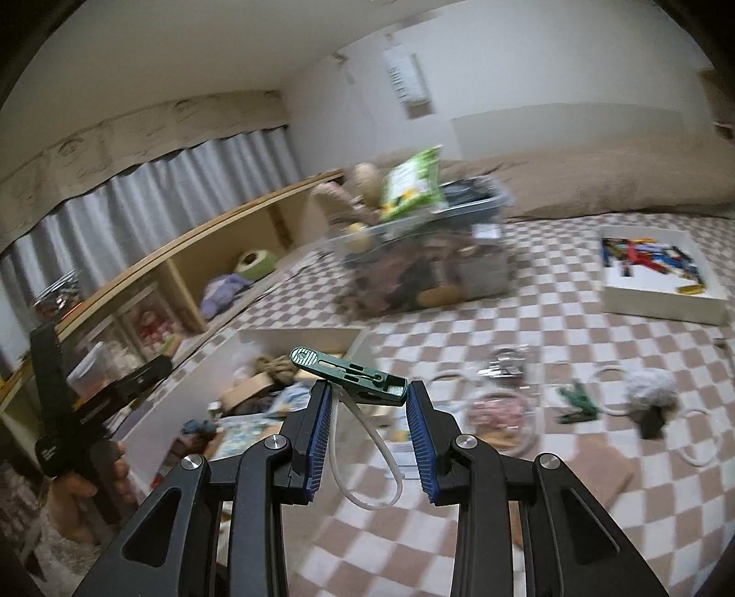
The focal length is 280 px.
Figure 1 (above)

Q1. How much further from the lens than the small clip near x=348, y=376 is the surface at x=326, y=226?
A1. 106.6cm

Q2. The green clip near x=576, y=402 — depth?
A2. 24.2cm

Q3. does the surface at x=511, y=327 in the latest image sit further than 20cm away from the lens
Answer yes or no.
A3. Yes

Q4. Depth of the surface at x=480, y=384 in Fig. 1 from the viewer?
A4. 34.2cm

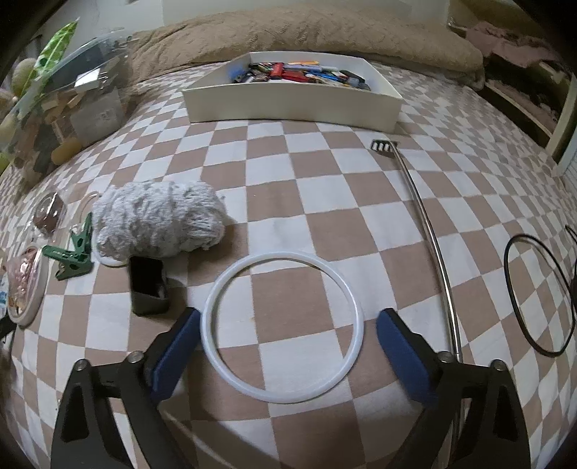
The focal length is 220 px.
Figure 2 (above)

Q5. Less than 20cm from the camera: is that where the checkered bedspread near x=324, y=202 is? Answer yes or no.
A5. Yes

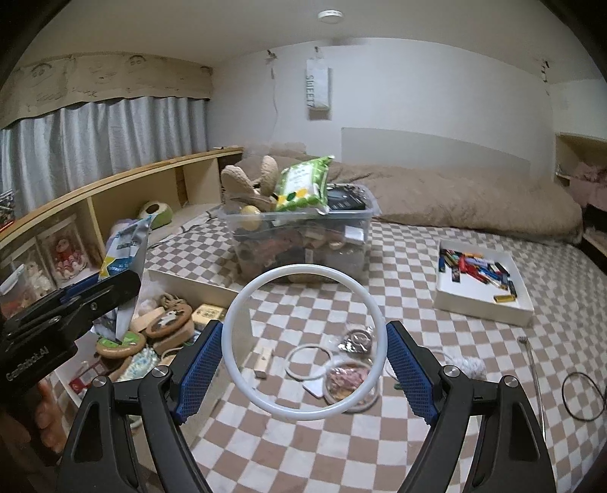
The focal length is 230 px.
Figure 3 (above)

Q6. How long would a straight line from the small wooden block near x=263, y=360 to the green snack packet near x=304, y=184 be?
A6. 36.2cm

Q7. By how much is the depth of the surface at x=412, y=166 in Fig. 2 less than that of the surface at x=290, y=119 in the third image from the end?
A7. 109.3cm

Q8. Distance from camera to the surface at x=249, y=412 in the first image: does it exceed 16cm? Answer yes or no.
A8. Yes

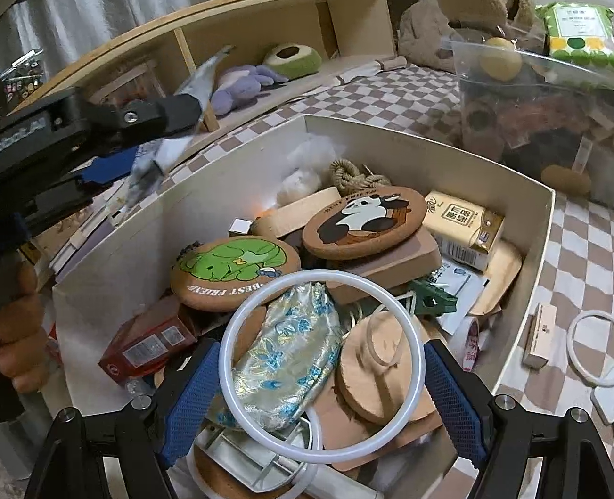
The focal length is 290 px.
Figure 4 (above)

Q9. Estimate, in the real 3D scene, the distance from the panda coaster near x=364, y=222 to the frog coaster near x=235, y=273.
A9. 9.6cm

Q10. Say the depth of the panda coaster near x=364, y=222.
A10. 20.0cm

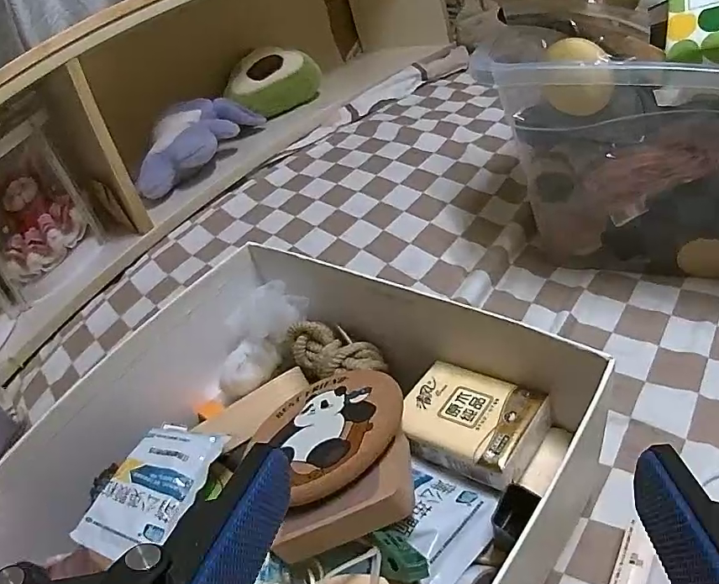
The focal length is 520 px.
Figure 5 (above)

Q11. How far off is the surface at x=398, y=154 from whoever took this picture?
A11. 66.4cm

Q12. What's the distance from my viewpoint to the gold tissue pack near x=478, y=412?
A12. 25.2cm

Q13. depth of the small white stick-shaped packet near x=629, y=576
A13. 20.2cm

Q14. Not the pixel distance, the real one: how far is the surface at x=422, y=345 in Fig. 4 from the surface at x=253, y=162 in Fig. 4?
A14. 23.4cm

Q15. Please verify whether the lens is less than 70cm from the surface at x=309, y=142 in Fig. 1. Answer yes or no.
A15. No

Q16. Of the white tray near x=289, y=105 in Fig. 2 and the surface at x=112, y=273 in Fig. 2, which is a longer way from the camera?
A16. The white tray near x=289, y=105 in Fig. 2

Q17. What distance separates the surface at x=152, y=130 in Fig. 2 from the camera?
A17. 23.5cm

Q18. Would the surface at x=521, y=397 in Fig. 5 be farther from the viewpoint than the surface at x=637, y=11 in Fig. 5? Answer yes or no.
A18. No

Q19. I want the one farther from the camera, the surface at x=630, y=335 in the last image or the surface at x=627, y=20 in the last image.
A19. The surface at x=630, y=335 in the last image

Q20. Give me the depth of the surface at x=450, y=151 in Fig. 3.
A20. 96.9cm

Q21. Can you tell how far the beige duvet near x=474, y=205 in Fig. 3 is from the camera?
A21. 75.8cm

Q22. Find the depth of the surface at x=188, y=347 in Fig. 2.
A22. 8.7cm

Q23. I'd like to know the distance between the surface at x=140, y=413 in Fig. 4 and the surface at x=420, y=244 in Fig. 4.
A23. 16.7cm

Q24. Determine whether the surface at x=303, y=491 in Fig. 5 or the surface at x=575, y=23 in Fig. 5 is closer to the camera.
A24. The surface at x=303, y=491 in Fig. 5

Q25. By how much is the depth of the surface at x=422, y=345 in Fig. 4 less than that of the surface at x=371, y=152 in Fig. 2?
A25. 8.7cm

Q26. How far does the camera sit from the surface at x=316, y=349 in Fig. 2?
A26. 9.8cm

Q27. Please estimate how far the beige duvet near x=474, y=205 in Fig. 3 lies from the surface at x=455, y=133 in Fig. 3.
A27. 48.4cm

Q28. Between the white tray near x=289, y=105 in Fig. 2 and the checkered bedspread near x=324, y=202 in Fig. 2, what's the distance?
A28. 14.5cm

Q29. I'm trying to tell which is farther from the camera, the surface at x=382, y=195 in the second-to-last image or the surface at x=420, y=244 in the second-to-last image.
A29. The surface at x=382, y=195 in the second-to-last image

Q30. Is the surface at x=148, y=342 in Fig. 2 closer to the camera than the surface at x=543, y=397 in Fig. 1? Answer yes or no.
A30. Yes

